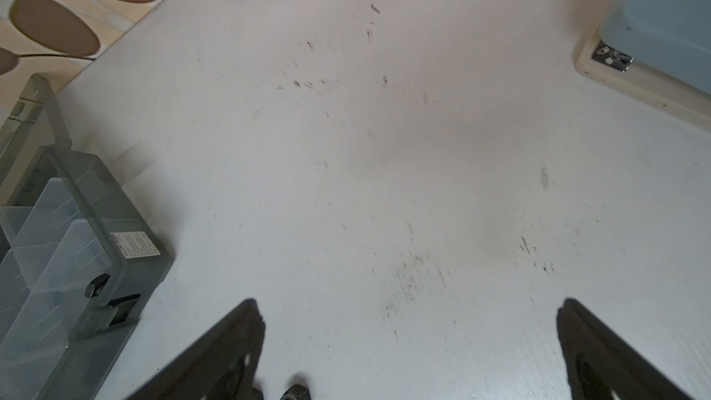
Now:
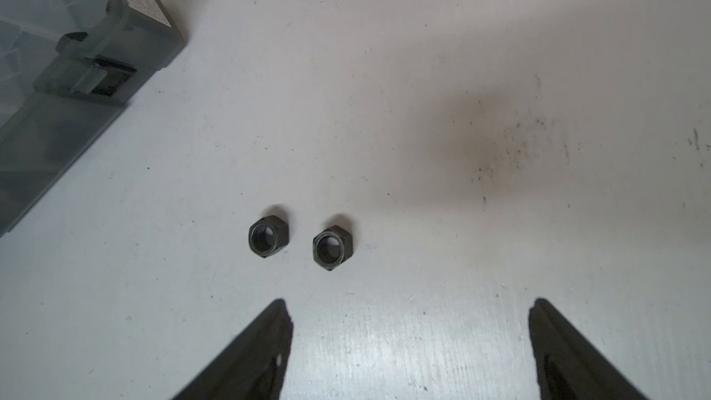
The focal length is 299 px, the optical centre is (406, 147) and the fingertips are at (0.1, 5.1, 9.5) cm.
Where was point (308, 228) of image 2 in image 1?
[276, 391]
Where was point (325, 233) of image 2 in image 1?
[285, 396]
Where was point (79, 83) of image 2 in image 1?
[100, 324]
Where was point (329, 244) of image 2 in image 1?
out of view
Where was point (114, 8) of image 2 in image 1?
[116, 264]
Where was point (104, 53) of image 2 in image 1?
[114, 297]
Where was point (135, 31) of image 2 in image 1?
[136, 268]
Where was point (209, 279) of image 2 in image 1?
out of view
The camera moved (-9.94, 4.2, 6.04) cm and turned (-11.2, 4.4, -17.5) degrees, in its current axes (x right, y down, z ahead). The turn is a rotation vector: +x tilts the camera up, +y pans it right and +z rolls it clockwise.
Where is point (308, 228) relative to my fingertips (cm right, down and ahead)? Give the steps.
Match in image 1: (276, 391)
Lens distortion: small
Corrected for the turn = (276, 391) rotated by (11.2, -4.4, 17.5) degrees = (210, 267)
Disparity in x = 210 - 308 = -98 px
Pixels from centre = 210 - 406 = -196 px
Depth = (focal length · move right - pixels from centre · move ahead) / disparity = (299 · (-9.94) - (-196) · 6.04) / (-98) = (-2972.06 - (-1183.84)) / (-98) = -1788.22 / (-98) = 18.2 cm
Right of the camera ≈ -6.0 cm
Down from the camera ≈ 4.6 cm
From the fingertips = (right, down, depth) - fingertips = (-6.0, 4.6, 18.2) - (0.1, 5.1, 9.5) = (-6.1, -0.5, 8.7) cm
Between the fingers? no
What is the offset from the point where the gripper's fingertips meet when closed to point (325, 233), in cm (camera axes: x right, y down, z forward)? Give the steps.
Match in image 1: (285, 396)
Lens distortion: small
Corrected for the turn = (285, 396) rotated by (11.2, -4.4, 17.5) degrees = (217, 273)
Disparity in x = 217 - 325 = -108 px
Pixels from centre = 217 - 406 = -189 px
Depth = (focal length · move right - pixels from centre · move ahead) / disparity = (299 · (-9.94) - (-189) · 6.04) / (-108) = (-2972.06 - (-1141.56)) / (-108) = -1830.5 / (-108) = 16.9 cm
Right of the camera ≈ -4.6 cm
Down from the camera ≈ 4.5 cm
From the fingertips = (right, down, depth) - fingertips = (-4.6, 4.5, 16.9) - (0.1, 5.1, 9.5) = (-4.7, -0.6, 7.4) cm
Between the fingers? no
